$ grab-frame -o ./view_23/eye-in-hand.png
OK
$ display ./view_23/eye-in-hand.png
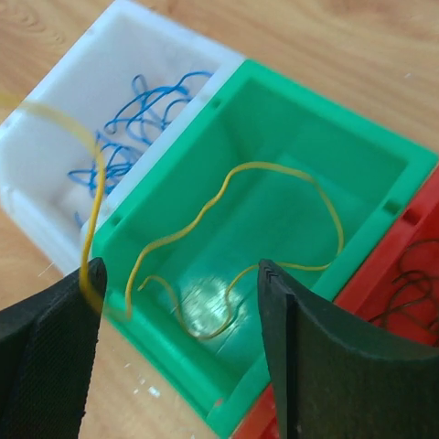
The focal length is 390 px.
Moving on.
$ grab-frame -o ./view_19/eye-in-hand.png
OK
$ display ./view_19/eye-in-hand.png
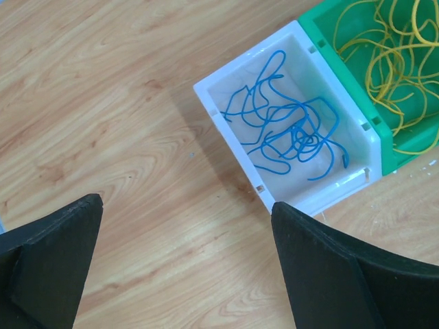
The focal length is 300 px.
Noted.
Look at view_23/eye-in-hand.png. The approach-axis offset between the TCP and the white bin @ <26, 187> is 13.6 cm.
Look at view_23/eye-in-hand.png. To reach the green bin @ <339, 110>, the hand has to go right.
